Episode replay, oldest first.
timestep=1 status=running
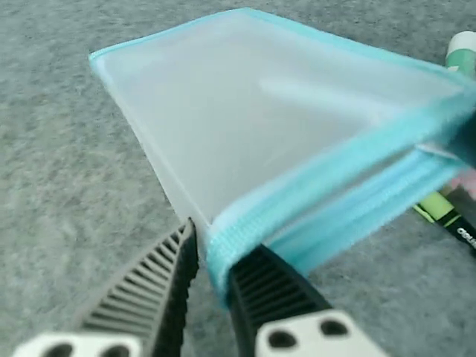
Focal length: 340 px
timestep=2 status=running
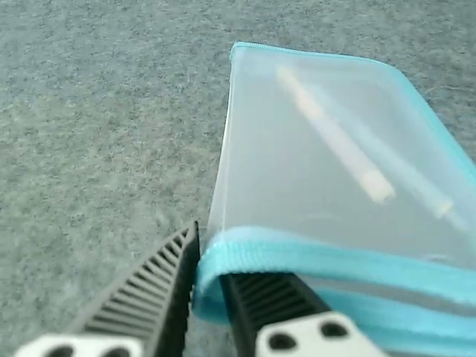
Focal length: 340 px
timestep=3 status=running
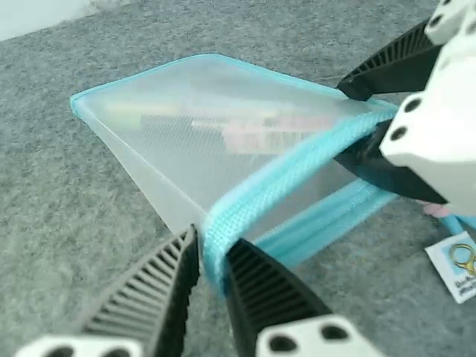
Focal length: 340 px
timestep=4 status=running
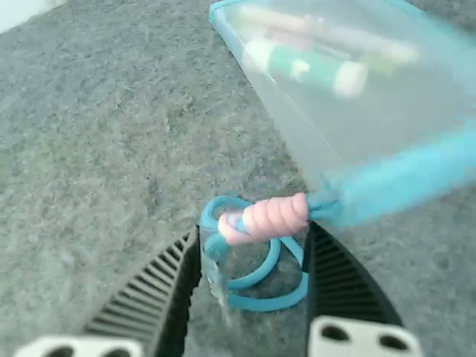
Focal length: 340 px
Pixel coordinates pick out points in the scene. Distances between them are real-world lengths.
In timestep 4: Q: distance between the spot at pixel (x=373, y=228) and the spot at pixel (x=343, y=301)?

97 millimeters

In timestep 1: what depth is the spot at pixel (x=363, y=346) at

67 millimeters

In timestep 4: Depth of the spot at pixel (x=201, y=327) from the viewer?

161 millimeters

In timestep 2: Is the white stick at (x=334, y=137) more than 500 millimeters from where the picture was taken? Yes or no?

no

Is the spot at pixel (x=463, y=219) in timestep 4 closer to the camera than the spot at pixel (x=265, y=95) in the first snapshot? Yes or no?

yes

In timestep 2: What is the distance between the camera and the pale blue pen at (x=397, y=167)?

183 millimeters

